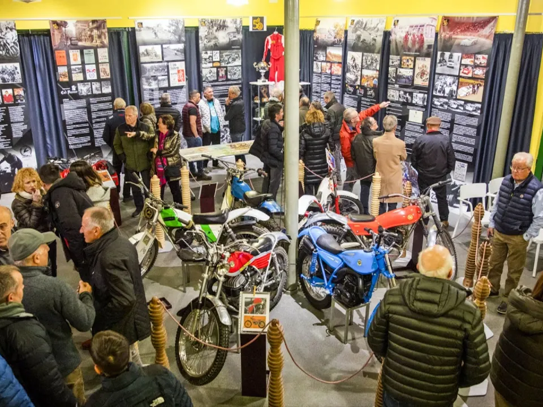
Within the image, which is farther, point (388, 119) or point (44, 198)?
point (388, 119)

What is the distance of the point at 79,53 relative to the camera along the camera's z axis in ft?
26.4

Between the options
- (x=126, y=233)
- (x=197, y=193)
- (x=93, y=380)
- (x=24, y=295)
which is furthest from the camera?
(x=197, y=193)

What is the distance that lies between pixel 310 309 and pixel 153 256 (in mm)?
1853

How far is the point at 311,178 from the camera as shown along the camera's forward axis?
6.76 m

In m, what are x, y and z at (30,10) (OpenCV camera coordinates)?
(-3.73, -2.98, 7.96)

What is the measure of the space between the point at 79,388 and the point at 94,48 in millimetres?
6299

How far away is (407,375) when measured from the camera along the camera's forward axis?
2.72m

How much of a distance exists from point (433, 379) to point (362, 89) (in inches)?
263

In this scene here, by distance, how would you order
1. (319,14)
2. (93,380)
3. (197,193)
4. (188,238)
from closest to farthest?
(93,380)
(188,238)
(197,193)
(319,14)

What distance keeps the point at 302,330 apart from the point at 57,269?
301 cm

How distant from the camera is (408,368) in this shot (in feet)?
8.88

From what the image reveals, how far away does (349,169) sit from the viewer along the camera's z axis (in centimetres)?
735

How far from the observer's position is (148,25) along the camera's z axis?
855cm

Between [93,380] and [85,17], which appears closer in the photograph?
[93,380]

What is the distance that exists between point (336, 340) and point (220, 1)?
24.0 ft

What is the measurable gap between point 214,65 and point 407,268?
5.69m

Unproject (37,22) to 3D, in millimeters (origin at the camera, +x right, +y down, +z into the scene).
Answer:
(-3612, -2784, 7938)

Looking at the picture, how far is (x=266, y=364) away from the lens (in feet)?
13.8

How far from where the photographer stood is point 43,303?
2.84 m

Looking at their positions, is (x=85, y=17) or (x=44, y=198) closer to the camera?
(x=44, y=198)

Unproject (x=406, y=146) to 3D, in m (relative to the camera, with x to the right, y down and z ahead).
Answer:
(2.04, -0.86, 7.75)

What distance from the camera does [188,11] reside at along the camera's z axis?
9438mm
